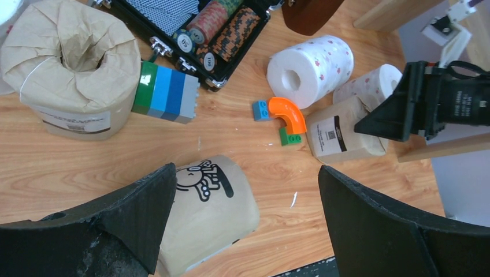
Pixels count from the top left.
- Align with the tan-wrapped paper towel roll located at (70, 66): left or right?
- The answer is left.
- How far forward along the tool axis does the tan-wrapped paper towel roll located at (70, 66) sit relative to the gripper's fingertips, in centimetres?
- Around 11.7 centimetres forward.
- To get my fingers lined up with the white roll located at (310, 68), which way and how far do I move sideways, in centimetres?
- Looks like 9.6 centimetres to the right.
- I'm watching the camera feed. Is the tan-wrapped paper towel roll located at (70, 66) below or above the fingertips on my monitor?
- The tan-wrapped paper towel roll located at (70, 66) appears above the fingertips in the picture.
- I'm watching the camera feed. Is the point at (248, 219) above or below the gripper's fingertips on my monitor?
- The point at (248, 219) appears below the gripper's fingertips in the photo.
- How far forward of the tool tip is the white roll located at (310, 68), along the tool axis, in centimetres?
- That'd be 25.3 centimetres.
